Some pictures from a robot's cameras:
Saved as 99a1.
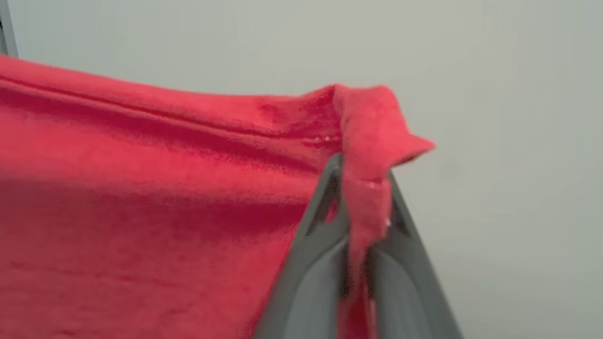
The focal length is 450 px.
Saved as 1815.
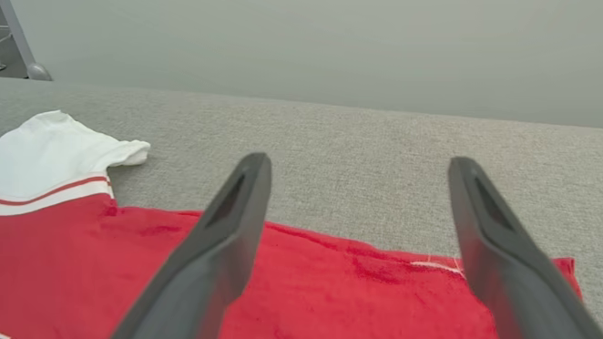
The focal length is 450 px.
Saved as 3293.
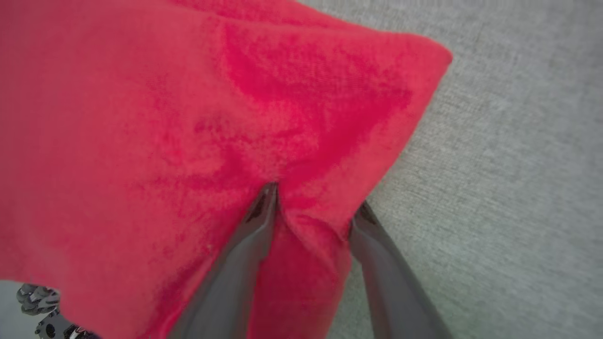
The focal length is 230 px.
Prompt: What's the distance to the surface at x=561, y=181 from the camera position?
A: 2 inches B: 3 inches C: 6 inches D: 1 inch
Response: B

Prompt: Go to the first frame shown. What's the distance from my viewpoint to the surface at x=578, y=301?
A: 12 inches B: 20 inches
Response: B

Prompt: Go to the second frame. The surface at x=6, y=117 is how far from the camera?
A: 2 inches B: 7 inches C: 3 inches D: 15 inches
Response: D

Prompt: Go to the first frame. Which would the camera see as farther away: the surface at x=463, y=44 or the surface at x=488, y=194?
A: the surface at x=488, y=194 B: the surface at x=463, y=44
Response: A

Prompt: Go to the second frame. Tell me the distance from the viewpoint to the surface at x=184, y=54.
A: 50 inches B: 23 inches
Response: B

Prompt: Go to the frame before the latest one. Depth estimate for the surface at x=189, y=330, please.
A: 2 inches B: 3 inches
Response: B

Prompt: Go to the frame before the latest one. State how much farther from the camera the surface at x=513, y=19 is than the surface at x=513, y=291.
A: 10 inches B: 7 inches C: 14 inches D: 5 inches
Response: C

